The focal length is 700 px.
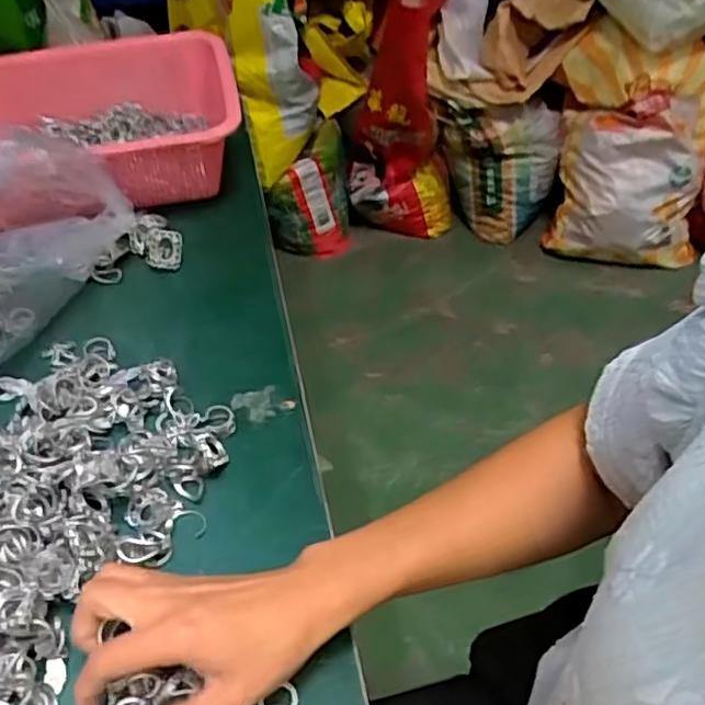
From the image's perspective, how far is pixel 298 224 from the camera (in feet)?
6.019

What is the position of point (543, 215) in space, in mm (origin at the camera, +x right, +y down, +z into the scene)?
(509, -361, 1994)

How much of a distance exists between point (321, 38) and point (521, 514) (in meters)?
1.686

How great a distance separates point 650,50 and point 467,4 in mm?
460

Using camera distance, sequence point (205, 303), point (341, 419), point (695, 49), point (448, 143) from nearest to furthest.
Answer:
point (205, 303) → point (341, 419) → point (695, 49) → point (448, 143)

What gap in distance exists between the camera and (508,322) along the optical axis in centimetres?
172.7

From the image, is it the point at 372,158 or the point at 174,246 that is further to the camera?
the point at 372,158

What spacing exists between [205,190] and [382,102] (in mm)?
1088

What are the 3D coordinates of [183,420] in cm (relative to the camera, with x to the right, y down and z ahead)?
(-12.1, 4.9, 49.2)

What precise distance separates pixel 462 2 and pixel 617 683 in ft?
6.138

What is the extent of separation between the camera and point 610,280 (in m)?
1.838

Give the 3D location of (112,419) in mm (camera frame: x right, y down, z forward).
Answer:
(-171, 48, 489)

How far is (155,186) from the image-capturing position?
2.142ft

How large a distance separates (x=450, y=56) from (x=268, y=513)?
1.674 metres

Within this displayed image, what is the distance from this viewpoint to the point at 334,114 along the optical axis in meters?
1.884

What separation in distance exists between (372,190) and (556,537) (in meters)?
1.576

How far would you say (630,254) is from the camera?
72.35 inches

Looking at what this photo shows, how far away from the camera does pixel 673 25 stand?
161.4 centimetres

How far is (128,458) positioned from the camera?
431mm

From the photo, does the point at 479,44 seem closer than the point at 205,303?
No

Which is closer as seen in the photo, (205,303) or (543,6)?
(205,303)

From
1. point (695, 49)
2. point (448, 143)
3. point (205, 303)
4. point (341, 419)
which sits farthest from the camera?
point (448, 143)

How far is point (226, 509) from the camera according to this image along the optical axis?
44.9cm
